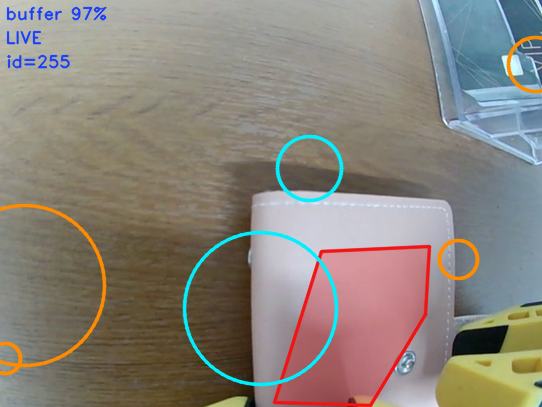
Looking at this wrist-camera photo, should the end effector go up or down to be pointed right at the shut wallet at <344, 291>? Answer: up
